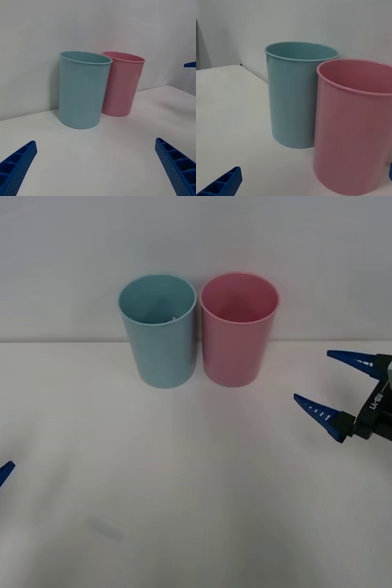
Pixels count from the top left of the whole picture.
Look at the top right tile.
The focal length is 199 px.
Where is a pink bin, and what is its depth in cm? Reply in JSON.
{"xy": [359, 125], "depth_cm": 30.0}
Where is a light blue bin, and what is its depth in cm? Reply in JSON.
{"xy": [296, 96], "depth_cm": 41.0}
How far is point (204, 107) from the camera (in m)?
0.619
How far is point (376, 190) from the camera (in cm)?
39.8
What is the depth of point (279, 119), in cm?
45.9
